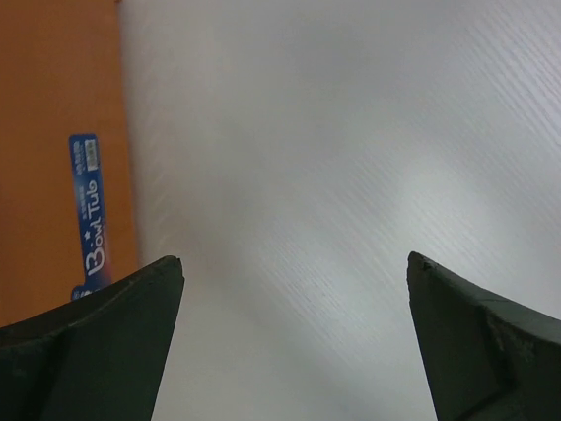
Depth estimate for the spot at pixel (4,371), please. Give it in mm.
Looks like 60 mm.
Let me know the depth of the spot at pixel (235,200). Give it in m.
Close to 0.301 m.
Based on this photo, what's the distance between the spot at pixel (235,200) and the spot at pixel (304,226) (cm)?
That's roughly 5.7 cm.
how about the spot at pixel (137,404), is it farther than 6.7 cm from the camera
Yep.
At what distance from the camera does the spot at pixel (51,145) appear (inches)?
Close to 8.0 in.
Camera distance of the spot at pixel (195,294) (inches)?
Roughly 12.8 in.
